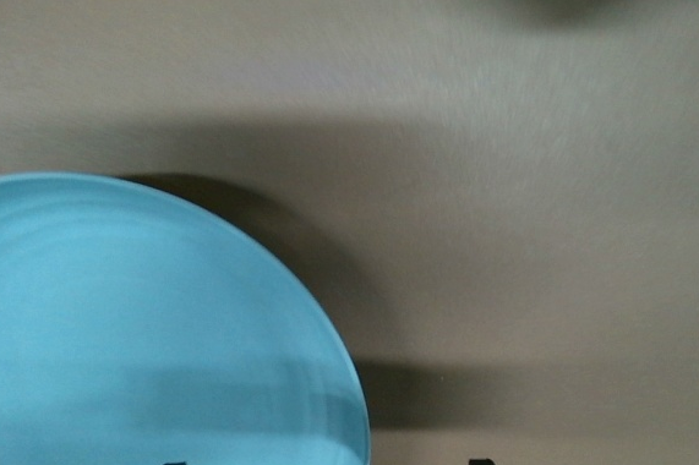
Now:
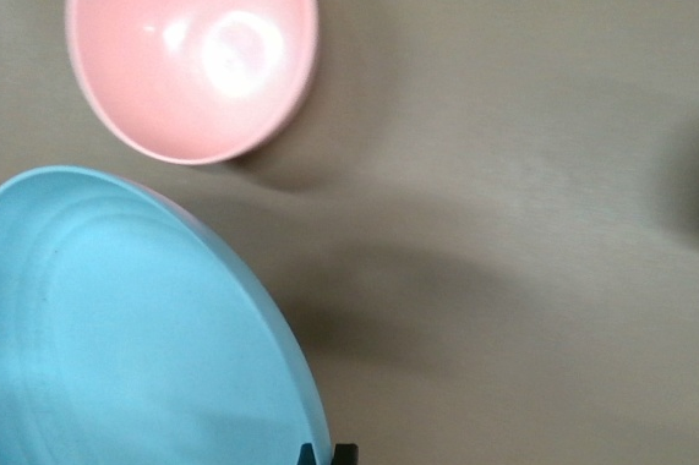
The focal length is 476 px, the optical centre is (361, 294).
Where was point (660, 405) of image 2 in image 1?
[527, 307]
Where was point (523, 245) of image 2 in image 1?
[243, 110]
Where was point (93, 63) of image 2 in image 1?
out of view
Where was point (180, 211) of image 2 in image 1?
moved
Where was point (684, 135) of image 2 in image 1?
out of view
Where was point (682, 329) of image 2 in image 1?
[528, 181]
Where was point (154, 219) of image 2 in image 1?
moved
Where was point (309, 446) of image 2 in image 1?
on the gripper
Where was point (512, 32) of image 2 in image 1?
out of view
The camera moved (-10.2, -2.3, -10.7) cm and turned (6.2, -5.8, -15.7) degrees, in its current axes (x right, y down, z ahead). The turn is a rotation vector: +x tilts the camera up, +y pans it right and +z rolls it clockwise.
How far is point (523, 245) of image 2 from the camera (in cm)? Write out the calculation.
Match in image 1: (243, 110)
Lens distortion: small
With the camera's turn undone = (243, 110) rotated by (-6.2, 5.8, 15.7) degrees = (340, 152)
Parallax in x = 340 - 523 = -183 px
Pixels from centre = 340 - 361 = -21 px
Depth = (focal length * move right - pixels from centre * move ahead) / parallax = (476 * (-10.2) - (-21) * (-10.7)) / (-183) = (-4855.2 - 224.7) / (-183) = -5079.9 / (-183) = 27.8 cm
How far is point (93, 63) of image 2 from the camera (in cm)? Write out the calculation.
Match in image 1: out of view, so can't triangulate
Depth by eye ≈ 26.7 cm
